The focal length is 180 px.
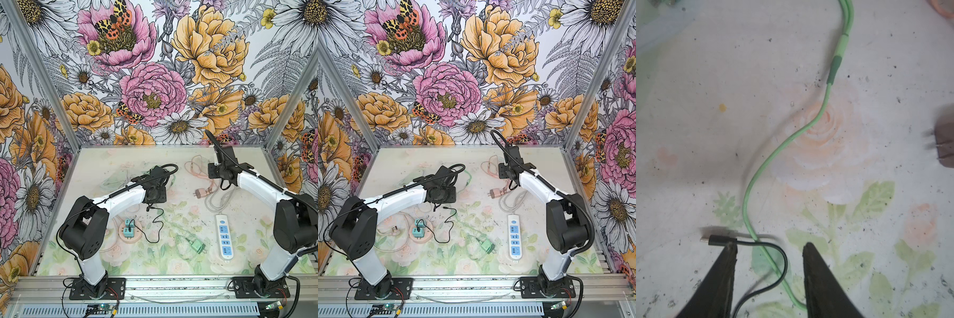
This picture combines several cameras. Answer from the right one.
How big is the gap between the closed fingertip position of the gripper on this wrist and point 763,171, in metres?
0.074

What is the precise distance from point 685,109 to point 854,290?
22.5cm

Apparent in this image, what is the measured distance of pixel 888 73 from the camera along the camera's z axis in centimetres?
18.9

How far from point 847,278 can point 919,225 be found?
0.093m

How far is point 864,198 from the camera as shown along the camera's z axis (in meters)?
0.188

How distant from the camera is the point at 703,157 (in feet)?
0.461

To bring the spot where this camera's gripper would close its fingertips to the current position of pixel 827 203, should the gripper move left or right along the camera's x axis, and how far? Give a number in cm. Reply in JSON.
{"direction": "right", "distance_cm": 4.4}

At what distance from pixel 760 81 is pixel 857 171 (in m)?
0.121

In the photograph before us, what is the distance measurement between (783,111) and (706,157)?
77mm

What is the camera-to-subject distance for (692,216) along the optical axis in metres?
0.140

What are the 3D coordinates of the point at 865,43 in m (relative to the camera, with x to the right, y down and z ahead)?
(0.066, -0.104, 0.179)

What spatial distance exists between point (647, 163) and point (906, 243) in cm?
25.7

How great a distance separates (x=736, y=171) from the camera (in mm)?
149

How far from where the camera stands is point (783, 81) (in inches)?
6.18

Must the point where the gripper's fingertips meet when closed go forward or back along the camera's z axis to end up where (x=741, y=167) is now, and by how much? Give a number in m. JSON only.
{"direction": "forward", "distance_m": 0.056}

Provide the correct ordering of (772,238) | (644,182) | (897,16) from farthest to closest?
(897,16) → (772,238) → (644,182)

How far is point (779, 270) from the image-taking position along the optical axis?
0.166m

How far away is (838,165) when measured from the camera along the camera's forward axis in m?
0.178

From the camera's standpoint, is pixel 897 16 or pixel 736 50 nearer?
pixel 736 50

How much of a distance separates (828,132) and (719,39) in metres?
0.121

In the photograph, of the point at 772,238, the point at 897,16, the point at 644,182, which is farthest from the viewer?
the point at 897,16

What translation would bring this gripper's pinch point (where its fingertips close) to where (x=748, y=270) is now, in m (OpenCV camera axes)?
(-0.028, 0.045, 0.063)

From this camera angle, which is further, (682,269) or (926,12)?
(926,12)

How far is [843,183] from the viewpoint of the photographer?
7.12 inches

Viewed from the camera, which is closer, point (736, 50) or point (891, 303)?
point (736, 50)

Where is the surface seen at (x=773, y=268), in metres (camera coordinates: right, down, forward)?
(-0.021, 0.092, 0.163)

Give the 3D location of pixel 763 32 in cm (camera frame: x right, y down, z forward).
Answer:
(-2.8, -10.3, 14.9)
